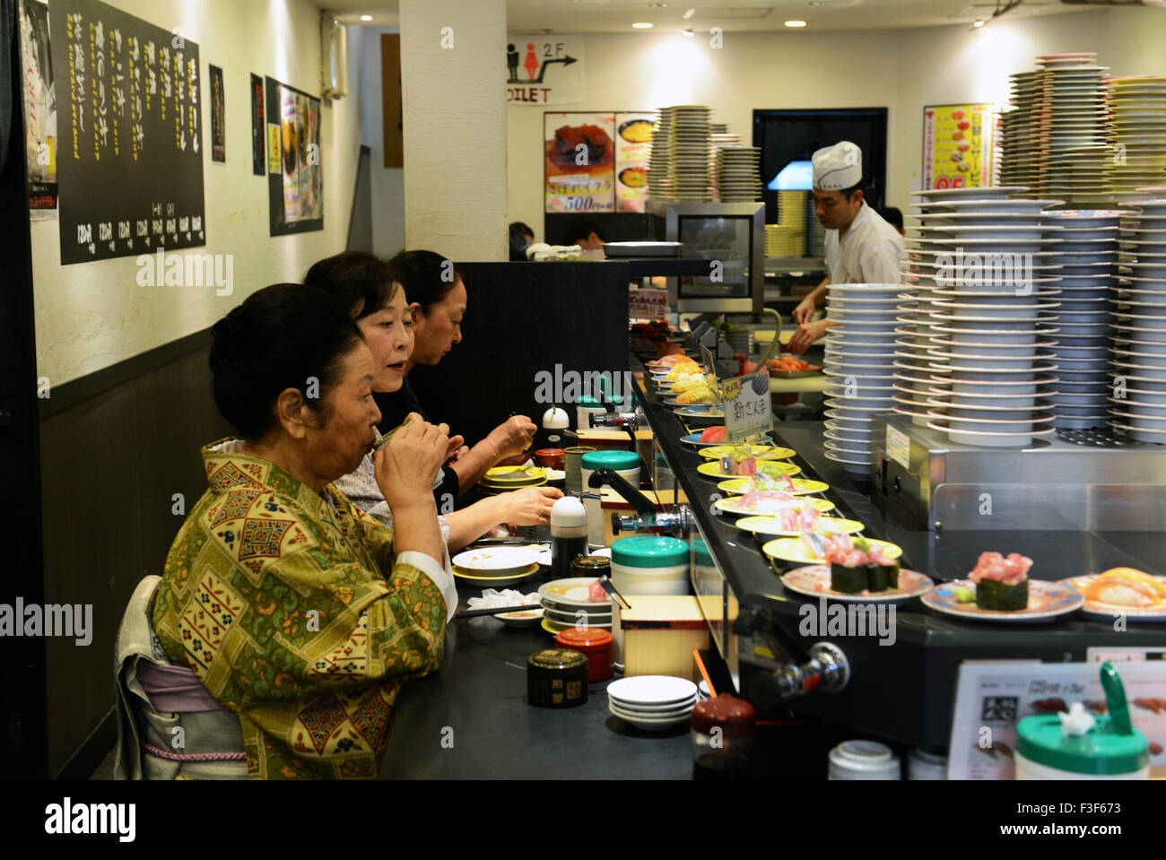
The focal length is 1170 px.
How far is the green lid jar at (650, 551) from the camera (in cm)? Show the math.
Edge pixels: (611, 551), (689, 551)
True span ≈ 14.7 cm
Span in pixels = 689 - 611 = 78 px
Depth = focal length × true span / span in pixels = 1170 × 14.7 / 78 = 220.5 cm
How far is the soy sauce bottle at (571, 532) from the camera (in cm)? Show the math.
Edge pixels: (568, 495), (568, 577)
True span ≈ 18.5 cm
Span in pixels = 577 - 495 = 82 px
Depth = focal length × true span / span in pixels = 1170 × 18.5 / 82 = 264.0 cm
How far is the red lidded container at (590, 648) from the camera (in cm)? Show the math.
Edge pixels: (556, 646), (613, 646)
True span ≈ 10.3 cm
Span in pixels = 613 - 556 = 57 px
Depth = focal length × true span / span in pixels = 1170 × 10.3 / 57 = 211.4 cm
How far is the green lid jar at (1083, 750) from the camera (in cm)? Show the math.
Edge pixels: (1015, 744), (1149, 748)
True span ≈ 15.1 cm
Span in pixels = √((1149 - 1015)² + (748 - 744)²) = 134 px
Depth = focal length × true span / span in pixels = 1170 × 15.1 / 134 = 131.8 cm
